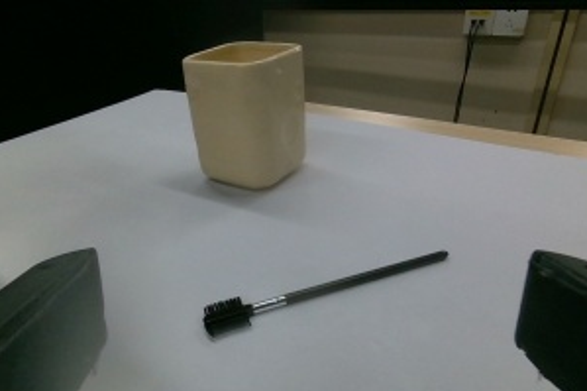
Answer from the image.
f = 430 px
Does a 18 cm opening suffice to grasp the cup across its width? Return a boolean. true
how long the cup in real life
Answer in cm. 13.7
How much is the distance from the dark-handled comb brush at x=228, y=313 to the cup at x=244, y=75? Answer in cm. 18.0
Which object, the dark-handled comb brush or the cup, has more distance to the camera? cup
